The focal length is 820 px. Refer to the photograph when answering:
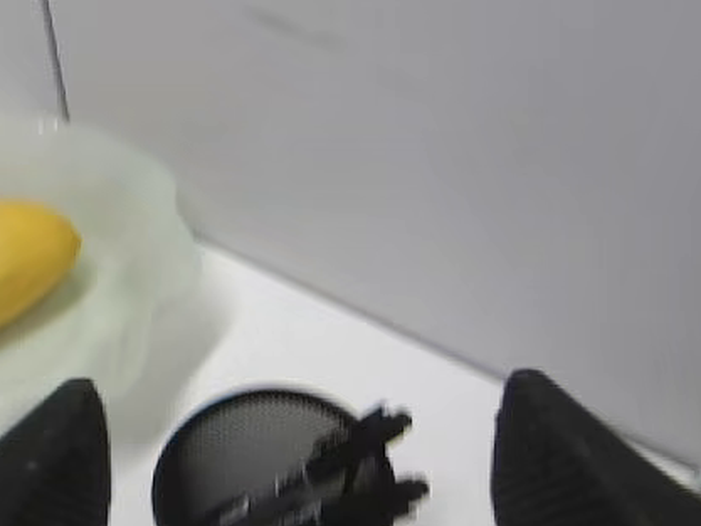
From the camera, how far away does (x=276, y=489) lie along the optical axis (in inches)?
11.32

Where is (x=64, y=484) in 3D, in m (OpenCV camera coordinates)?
(-0.034, 0.027, 0.098)

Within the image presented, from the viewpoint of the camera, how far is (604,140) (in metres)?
0.31

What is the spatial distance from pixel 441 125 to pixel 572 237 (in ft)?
0.24

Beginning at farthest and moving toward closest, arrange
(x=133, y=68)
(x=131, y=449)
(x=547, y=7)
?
(x=133, y=68), (x=131, y=449), (x=547, y=7)

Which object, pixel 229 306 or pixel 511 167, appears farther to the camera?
pixel 229 306

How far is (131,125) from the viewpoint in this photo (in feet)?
1.44

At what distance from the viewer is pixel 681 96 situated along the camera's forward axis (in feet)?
0.95

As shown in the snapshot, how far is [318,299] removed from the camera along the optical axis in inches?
17.92

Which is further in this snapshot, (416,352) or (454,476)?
(416,352)

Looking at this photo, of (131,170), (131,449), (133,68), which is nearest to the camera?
(131,449)

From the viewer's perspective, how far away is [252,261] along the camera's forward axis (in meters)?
0.47

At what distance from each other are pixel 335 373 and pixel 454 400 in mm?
62

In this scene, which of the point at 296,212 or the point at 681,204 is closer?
the point at 681,204

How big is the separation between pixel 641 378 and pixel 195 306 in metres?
0.23

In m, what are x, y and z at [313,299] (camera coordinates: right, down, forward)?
(-0.020, 0.020, 0.455)

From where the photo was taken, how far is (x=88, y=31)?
0.41 metres

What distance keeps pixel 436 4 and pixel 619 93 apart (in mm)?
74

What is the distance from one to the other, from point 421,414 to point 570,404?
12.16 inches

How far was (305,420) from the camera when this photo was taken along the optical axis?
307 millimetres

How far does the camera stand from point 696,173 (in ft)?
1.00

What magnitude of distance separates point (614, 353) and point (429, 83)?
0.15 metres

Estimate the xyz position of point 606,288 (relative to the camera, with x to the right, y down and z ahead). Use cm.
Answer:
(11.0, 1.1, 36.0)
